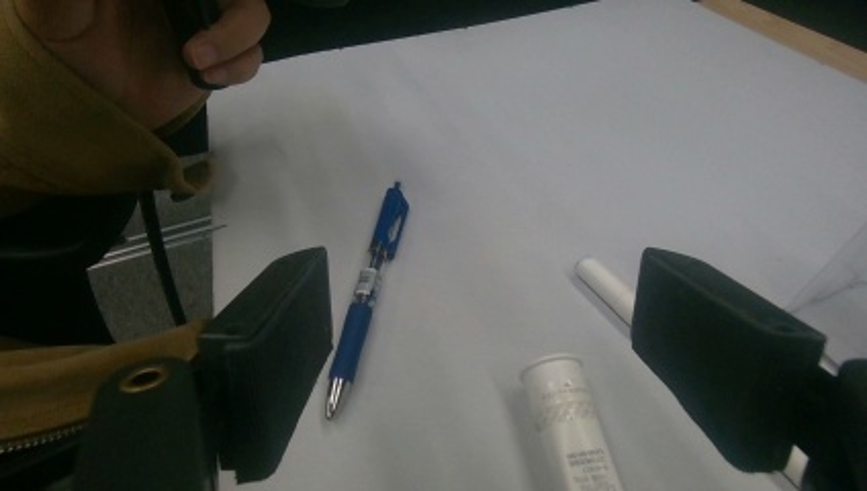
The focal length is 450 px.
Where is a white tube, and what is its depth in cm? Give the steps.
Pixel: (567, 424)
Edges: (542, 437), (598, 418)
Apparent size = sqrt((598 - 542)^2 + (437 - 418)^2) = 59 px
Physical size ≈ 2.2 cm
Distance from the camera = focal length * physical size / apparent size = 450 * 2.2 / 59 = 16.8 cm
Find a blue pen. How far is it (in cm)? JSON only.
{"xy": [395, 207], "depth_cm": 26.3}
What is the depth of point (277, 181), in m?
0.30
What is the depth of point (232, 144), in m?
0.33
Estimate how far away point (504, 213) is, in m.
0.27
